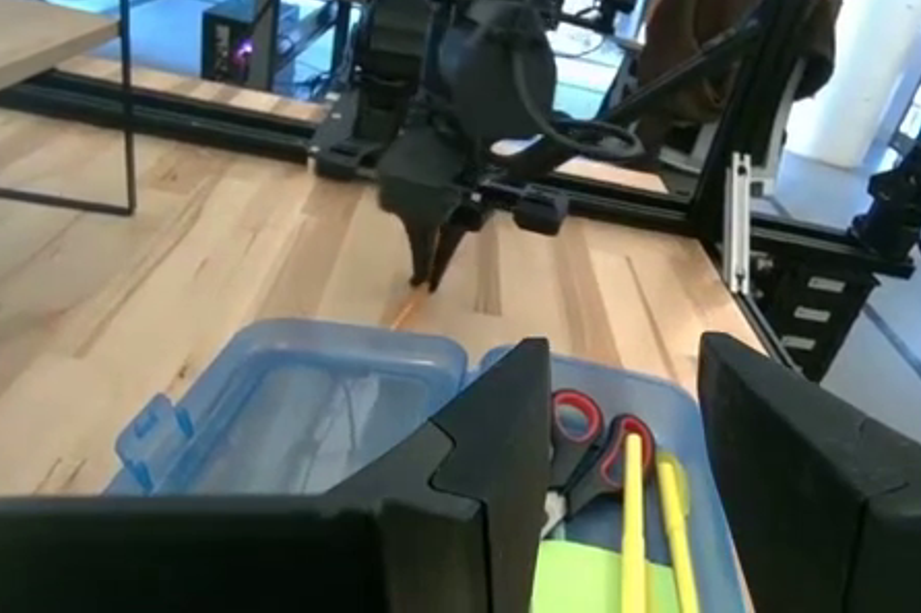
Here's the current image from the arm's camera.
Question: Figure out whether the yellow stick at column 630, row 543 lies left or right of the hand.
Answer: right

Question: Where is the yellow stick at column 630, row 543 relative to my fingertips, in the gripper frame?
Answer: 2.4 cm right / 19.9 cm down / 16.8 cm forward.

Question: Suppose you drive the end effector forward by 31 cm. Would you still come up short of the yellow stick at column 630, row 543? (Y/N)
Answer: N.

